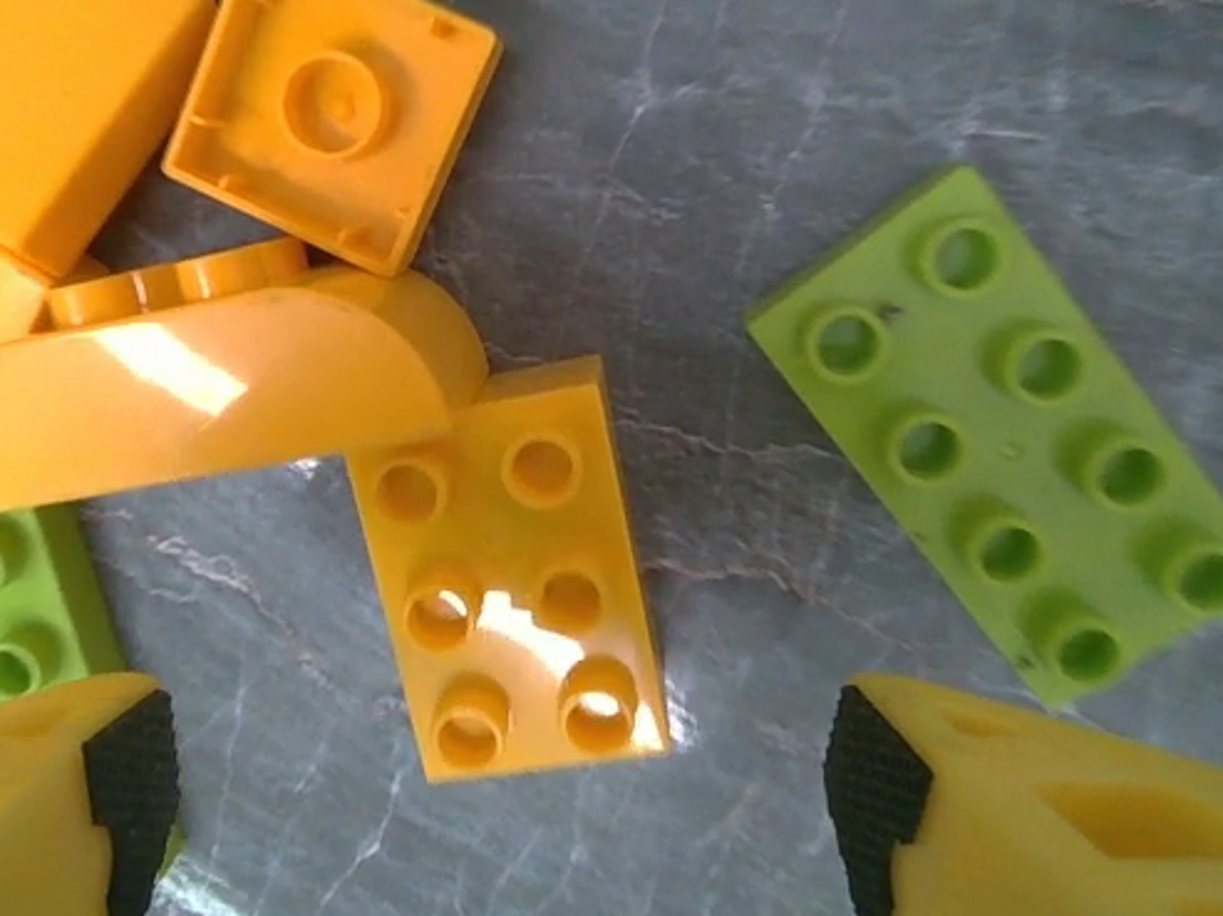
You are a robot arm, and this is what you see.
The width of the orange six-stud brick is 1.2 in.
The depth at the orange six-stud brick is 4.6 in.
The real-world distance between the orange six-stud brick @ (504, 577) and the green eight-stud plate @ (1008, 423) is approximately 2.5 in.
